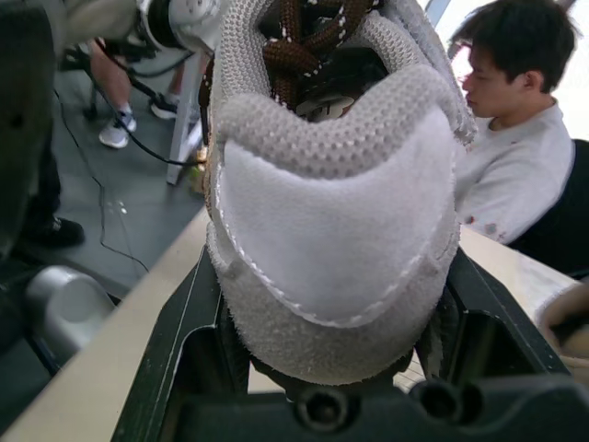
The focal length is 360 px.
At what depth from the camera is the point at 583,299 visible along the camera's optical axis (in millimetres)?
211

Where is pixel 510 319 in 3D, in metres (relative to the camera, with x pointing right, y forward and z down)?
(0.038, 0.062, 0.017)

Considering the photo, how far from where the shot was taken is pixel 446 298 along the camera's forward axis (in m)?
0.07

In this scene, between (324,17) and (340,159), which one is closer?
(340,159)

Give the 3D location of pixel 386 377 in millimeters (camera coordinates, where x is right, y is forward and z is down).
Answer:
(20, 75, 33)

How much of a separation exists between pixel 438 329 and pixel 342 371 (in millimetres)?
20

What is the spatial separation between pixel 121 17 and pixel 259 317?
34.6 centimetres

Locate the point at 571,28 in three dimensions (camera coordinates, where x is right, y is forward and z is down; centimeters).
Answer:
(55.8, 70.7, -38.0)

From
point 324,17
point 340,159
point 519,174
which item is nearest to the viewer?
point 340,159

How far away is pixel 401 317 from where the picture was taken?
62 millimetres

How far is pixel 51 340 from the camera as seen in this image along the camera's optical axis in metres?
0.46

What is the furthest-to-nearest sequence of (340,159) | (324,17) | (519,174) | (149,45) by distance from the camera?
(519,174) → (149,45) → (324,17) → (340,159)

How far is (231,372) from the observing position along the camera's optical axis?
6.7 centimetres

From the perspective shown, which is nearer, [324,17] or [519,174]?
[324,17]

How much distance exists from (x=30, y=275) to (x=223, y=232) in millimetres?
530

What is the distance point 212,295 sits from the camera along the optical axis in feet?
0.22

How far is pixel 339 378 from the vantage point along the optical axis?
0.215 ft

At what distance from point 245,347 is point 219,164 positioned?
0.117 ft

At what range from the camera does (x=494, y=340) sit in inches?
2.43

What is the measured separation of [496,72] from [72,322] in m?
0.90

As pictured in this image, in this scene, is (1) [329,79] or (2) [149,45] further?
(2) [149,45]

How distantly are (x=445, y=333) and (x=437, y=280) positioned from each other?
0.037 ft

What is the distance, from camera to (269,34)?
7.4cm
